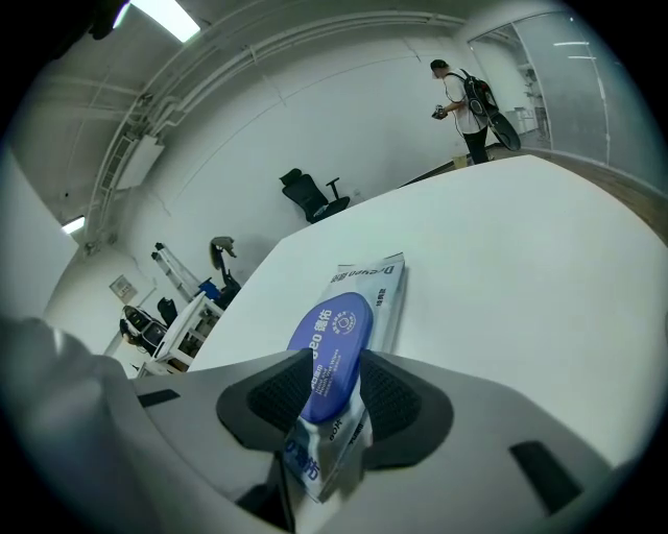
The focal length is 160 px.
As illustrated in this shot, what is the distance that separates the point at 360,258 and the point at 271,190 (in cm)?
233.6

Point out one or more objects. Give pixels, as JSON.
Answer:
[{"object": "standing person", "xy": [463, 98]}, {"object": "office chair", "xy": [312, 198]}]

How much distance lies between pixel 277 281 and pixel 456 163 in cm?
315.6

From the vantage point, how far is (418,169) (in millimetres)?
2209

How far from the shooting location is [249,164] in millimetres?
1803

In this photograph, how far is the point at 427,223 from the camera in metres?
0.248

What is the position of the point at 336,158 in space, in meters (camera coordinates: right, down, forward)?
(0.028, -1.640, 1.979)

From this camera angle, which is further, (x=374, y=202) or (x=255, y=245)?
(x=255, y=245)

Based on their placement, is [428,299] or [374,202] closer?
[428,299]

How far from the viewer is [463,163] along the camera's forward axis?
1804mm

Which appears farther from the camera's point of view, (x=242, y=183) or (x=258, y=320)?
(x=242, y=183)

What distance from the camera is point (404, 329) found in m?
0.145

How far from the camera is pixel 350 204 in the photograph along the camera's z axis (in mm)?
2388

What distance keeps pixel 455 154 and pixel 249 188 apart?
361.7cm

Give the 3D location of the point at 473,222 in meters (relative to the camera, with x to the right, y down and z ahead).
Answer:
(0.213, -0.076, 0.190)

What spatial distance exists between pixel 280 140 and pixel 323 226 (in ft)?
7.125

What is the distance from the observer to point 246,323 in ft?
1.005

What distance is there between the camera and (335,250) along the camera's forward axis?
0.343 meters
